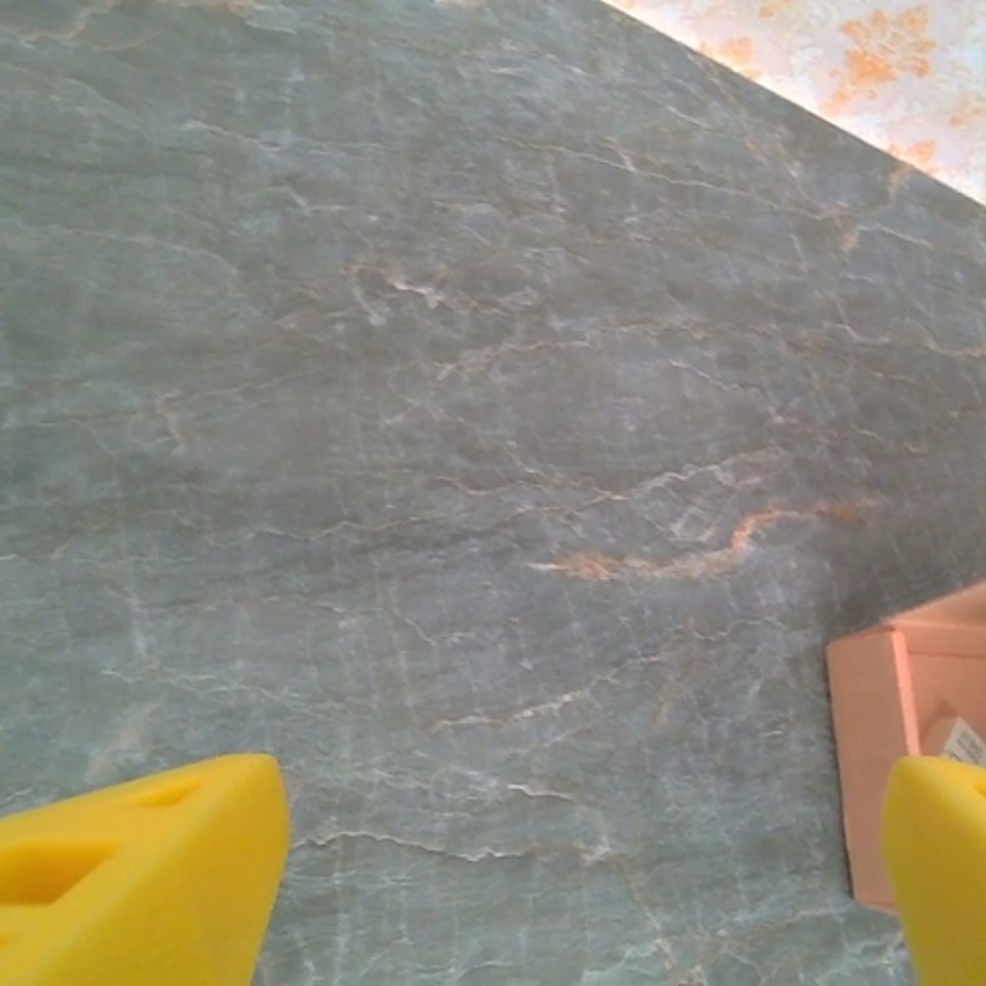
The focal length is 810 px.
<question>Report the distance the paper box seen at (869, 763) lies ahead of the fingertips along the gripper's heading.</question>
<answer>The axial distance from the jaws to the paper box seen at (869, 763) is 17.0 centimeters.</answer>
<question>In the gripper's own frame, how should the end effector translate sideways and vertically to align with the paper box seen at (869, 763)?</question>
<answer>Aligning the claw with the paper box seen at (869, 763) in the gripper frame takes 11.2 centimeters to the right and 16.0 centimeters down.</answer>
